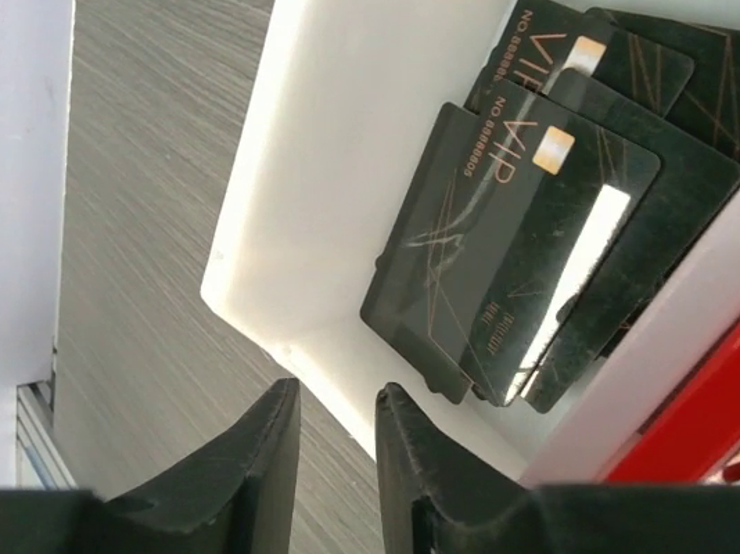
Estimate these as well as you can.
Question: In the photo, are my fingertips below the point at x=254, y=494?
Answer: No.

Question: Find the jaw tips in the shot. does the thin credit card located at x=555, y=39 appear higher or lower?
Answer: Higher.

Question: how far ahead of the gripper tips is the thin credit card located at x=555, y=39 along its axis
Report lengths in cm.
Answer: Approx. 7.7 centimetres.

